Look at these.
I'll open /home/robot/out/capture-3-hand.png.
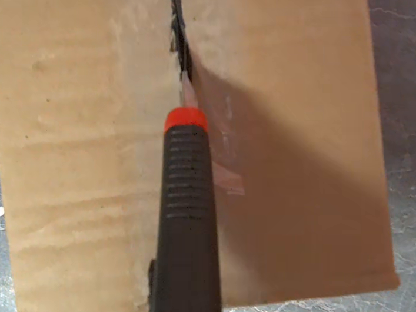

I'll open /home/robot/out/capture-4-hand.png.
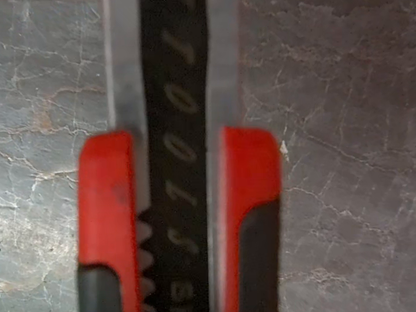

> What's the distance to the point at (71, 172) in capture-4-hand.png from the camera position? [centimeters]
~21.6 cm
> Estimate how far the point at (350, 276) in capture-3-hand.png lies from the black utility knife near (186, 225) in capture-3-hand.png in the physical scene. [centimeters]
~7.3 cm
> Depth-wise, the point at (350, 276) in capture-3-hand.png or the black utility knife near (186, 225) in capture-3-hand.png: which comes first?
the black utility knife near (186, 225) in capture-3-hand.png
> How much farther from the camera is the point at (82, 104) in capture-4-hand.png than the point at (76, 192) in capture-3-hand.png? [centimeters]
8.1 cm
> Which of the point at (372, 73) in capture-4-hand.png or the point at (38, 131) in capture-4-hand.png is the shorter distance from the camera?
the point at (38, 131) in capture-4-hand.png
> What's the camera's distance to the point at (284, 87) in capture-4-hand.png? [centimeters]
~23.4 cm
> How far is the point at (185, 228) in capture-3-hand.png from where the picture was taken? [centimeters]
~8.2 cm
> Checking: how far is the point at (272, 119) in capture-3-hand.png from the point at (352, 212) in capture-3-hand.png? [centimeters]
~3.8 cm
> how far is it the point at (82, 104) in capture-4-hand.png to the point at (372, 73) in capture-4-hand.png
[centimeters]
~16.7 cm
